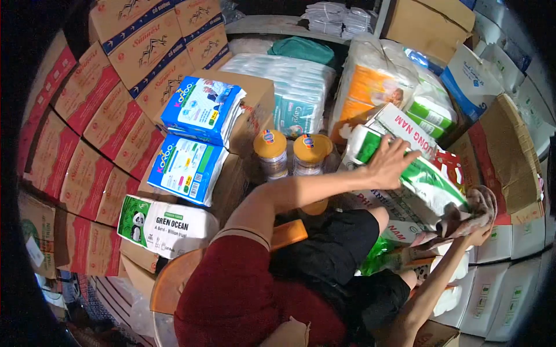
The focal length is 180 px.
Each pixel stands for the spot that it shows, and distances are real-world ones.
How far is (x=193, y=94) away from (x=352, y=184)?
49.7cm

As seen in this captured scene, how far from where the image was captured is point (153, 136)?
751 mm

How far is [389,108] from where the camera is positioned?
2.033 ft

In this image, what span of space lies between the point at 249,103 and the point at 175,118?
0.36m

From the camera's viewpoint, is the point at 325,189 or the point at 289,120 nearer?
the point at 325,189

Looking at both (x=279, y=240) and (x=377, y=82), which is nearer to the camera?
(x=279, y=240)

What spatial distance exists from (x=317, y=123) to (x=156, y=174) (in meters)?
0.91

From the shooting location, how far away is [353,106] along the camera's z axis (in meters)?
0.79

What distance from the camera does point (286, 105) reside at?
0.94m

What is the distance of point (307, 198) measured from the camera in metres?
0.32

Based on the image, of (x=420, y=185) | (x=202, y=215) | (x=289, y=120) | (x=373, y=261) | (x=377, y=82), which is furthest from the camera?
(x=289, y=120)

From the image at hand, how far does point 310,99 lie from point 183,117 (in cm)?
70.5

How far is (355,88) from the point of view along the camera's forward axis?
0.69 metres

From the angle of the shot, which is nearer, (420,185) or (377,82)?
(420,185)

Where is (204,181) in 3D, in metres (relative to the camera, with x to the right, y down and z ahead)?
(-0.236, 0.019, 0.449)

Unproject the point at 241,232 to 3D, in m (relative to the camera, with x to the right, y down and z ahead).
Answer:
(-0.063, 0.074, 0.215)

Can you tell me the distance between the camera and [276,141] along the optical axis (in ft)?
2.27

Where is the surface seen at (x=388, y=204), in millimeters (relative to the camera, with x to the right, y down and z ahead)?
(363, 110, 579)

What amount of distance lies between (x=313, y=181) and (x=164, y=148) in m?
0.46

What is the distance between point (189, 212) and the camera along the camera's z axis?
1.453 feet

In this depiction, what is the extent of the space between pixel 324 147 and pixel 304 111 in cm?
30.2

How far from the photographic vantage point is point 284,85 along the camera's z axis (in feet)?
3.15

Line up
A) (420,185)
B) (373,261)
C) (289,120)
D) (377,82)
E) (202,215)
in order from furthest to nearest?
(289,120) > (373,261) > (377,82) > (202,215) > (420,185)
